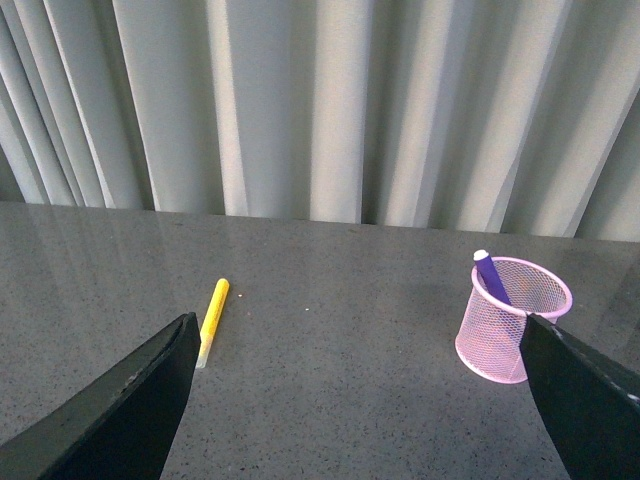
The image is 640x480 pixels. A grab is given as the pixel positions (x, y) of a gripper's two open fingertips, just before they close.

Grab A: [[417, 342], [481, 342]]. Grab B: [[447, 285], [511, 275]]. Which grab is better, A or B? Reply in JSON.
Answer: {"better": "B", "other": "misses"}

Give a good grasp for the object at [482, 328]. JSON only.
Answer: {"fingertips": [[458, 301], [525, 287]]}

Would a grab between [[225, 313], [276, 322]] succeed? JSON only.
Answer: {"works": false, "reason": "misses"}

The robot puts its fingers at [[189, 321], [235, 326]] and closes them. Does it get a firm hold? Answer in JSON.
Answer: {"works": true}

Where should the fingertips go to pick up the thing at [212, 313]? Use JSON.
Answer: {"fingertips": [[200, 313], [230, 314]]}

